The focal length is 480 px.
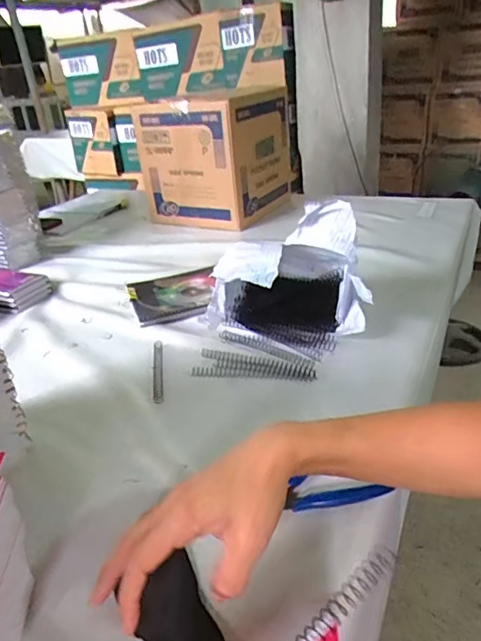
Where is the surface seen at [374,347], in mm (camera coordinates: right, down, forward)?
(179, 36, 638)

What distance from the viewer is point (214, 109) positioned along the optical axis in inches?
38.48

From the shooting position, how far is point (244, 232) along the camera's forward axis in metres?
1.12

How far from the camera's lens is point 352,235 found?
24.76 inches

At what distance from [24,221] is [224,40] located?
108.1cm

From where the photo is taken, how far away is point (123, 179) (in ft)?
7.05

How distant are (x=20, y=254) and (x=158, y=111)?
1.420 ft

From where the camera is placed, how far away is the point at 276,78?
1634 mm

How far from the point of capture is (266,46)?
1.62 metres

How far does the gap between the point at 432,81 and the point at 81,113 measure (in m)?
1.55

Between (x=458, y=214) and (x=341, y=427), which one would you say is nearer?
(x=341, y=427)

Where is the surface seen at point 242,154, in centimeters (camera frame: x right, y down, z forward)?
(0.5, -36.7, 106.0)

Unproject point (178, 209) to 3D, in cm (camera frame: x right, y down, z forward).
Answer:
(-14.9, -26.7, 115.9)

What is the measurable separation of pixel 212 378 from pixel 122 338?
0.19 m

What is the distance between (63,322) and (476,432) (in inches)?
26.07

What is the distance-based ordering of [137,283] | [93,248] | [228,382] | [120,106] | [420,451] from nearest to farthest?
[420,451]
[228,382]
[137,283]
[93,248]
[120,106]

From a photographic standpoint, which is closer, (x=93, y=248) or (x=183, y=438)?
(x=183, y=438)

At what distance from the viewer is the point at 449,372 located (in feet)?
5.99

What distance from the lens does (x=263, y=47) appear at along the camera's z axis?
5.283ft

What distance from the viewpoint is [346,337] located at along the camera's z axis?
0.66 metres

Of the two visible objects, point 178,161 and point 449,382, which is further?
point 449,382

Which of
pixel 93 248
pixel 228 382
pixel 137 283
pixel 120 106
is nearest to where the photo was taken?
pixel 228 382

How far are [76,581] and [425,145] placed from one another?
2.38m
